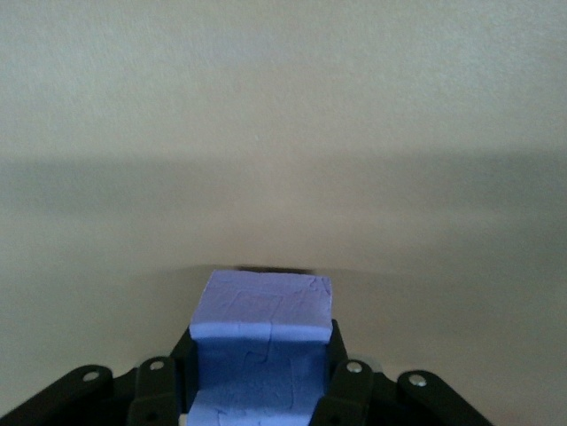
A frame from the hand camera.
The estimated depth of point [313, 321] from the camera is 13.2 cm.
The purple cube seen at [263, 343] lies at a distance from point [290, 56] of about 13.3 cm.
Depth comparison of the purple cube seen at [263, 343] and point [290, 56]: the farther is point [290, 56].
Comparing point [299, 261] with point [188, 77], the object at greater depth is point [299, 261].
The real-world distance between point [313, 321] and point [479, 368] is approximately 15.3 cm.
Point [479, 368] has a depth from the camera of 21.8 cm.
